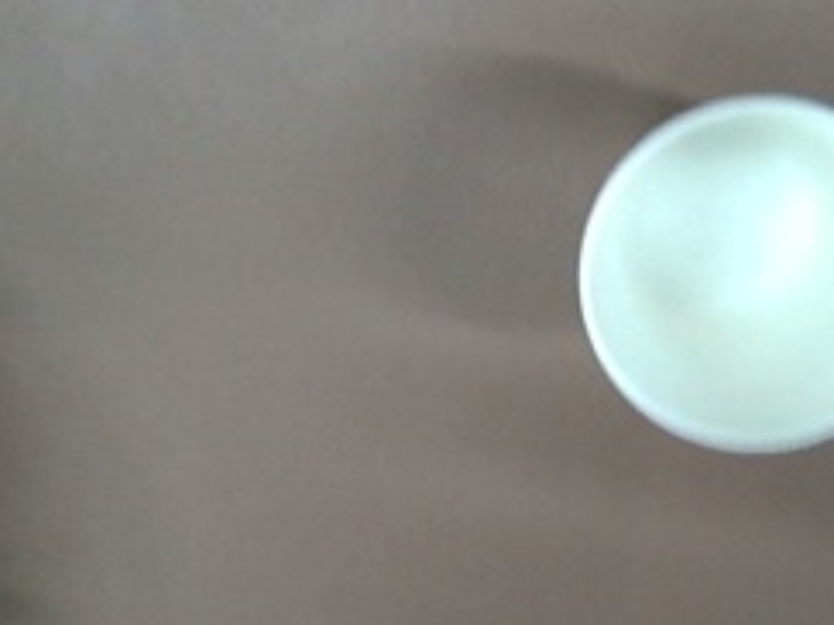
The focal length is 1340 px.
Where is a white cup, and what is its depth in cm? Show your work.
Pixel: (815, 327)
Edge pixels: (760, 97), (760, 451)
Size in pixels = 451 - 97 = 354 px
Actual size ≈ 7.7 cm
Depth = focal length × actual size / size in pixels = 1340 × 7.7 / 354 = 29.1 cm
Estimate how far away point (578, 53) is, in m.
0.36
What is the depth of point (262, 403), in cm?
38.4
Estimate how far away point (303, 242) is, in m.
0.37
